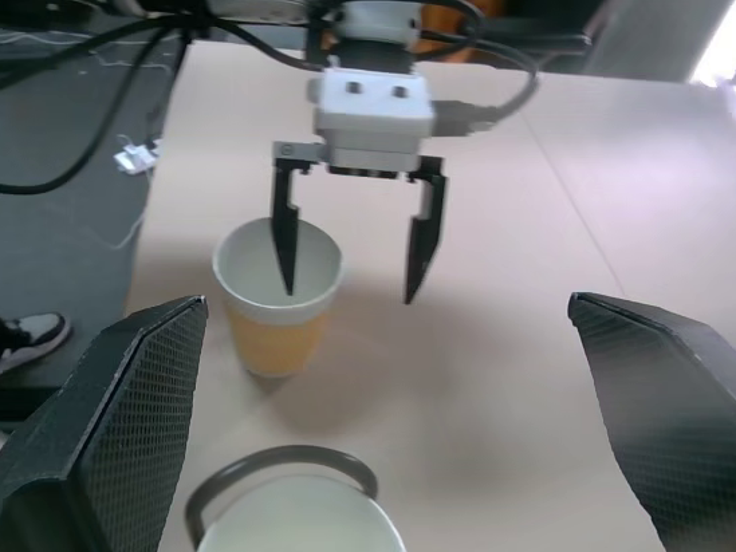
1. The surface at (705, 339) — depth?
3.0 inches
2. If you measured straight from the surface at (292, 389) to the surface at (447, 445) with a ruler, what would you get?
4.0 inches
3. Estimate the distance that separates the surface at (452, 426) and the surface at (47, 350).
43.6 inches
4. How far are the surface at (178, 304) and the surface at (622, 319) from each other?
2.9 inches
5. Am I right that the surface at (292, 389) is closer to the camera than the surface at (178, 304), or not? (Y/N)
N
